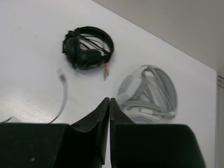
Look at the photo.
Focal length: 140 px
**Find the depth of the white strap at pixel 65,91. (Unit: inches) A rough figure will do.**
I'd estimate 16 inches.

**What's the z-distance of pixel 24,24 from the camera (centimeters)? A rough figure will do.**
It's roughly 48 centimeters from the lens.

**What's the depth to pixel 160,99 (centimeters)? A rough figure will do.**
It's roughly 49 centimeters from the lens.

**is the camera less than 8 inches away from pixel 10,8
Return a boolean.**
false

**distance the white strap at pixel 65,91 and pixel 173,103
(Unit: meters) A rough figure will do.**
About 0.35 meters.

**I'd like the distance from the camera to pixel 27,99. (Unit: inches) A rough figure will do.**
The depth is 15 inches.

